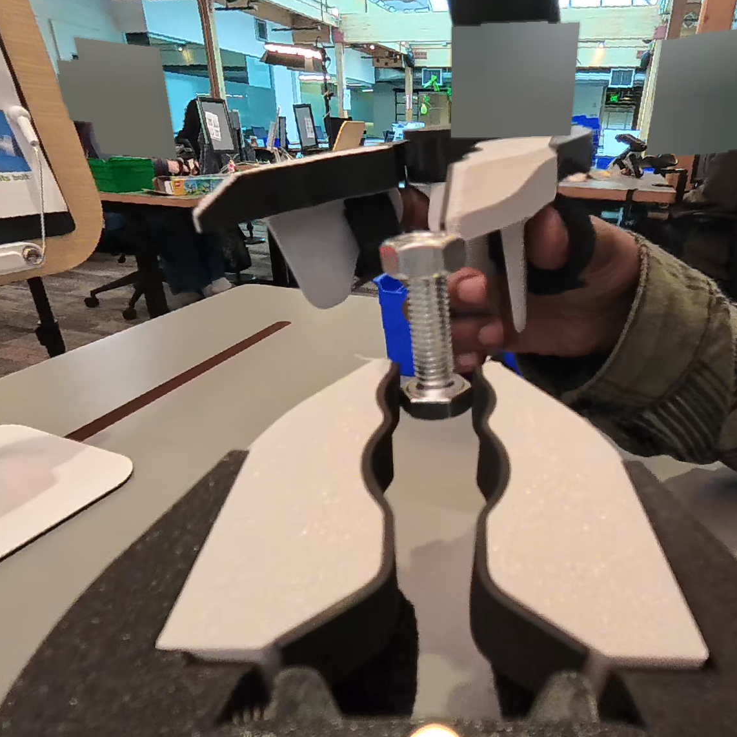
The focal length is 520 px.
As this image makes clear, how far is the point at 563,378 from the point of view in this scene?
26.3 centimetres

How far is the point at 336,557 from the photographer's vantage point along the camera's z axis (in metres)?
0.074

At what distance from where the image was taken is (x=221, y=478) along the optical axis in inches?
3.57

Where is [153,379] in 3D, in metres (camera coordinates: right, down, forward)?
(-0.211, 0.016, 0.569)

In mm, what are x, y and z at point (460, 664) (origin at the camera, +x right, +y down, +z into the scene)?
(46, 145, 238)

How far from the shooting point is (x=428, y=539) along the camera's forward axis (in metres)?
0.322

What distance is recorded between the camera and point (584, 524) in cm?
7.5

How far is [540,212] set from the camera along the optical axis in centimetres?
17.6

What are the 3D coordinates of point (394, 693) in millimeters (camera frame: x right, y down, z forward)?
(14, 150, 228)

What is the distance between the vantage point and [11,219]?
36.5cm

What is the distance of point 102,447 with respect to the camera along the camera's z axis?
0.446 metres

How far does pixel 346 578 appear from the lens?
7.0 centimetres
